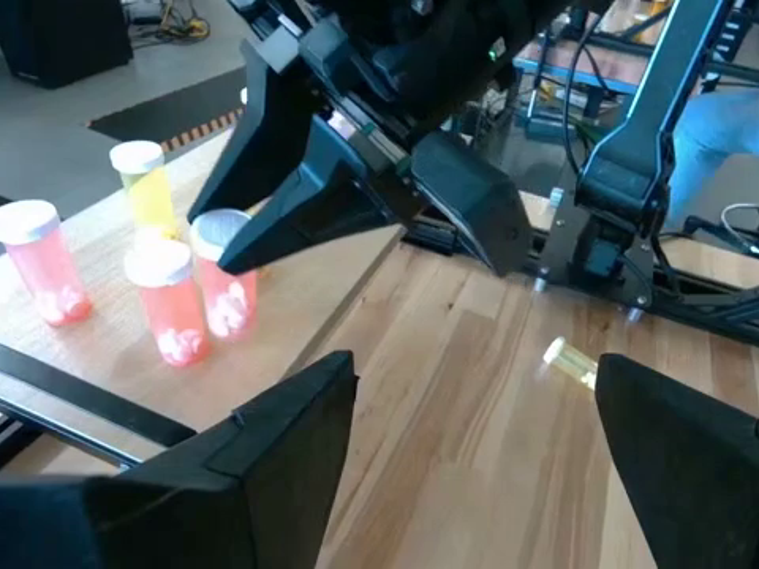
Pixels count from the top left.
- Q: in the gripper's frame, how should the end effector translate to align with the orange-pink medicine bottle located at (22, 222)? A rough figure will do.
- Left: 21 centimetres / up: 0 centimetres.
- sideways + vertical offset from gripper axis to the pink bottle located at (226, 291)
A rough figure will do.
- Left: 12 centimetres / down: 3 centimetres.
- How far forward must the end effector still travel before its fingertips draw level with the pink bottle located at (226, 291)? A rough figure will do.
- About 14 centimetres.
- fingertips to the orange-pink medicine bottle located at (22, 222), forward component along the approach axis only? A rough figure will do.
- About 14 centimetres.
